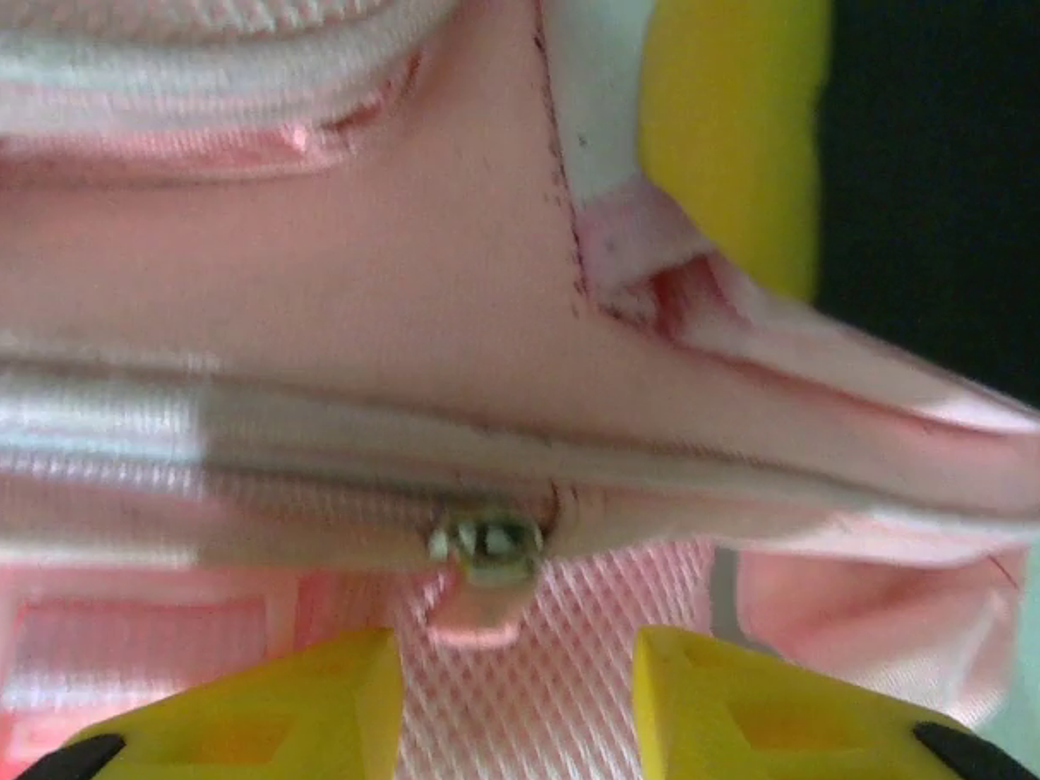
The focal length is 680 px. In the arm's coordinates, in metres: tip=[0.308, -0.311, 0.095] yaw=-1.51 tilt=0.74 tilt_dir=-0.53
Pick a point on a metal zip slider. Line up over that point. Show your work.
Metal zip slider: pixel (492, 546)
Where the gripper would land: (511, 659)
Offset right in the picture ≈ -0.013 m
Offset up in the picture ≈ 0.018 m
Picture right, in the arm's axes = (cos(yaw), sin(yaw)) = (cos(-1.51), sin(-1.51)) = (0.061, -0.998)
Picture up, in the arm's axes = (-sin(yaw), cos(yaw)) = (0.998, 0.061)
Move = offset right × picture right + offset up × picture up = -0.013 × (0.061, -0.998) + 0.018 × (0.998, 0.061) = (0.017, 0.014) m
New position = tip + move = (0.308, -0.311) + (0.017, 0.014) = (0.325, -0.297) m
Distance to move = √(0.017² + 0.014²) = 0.022 m
Lined up to begin with (within 0.02 m)? 0.022 ≥ 0.02, so no
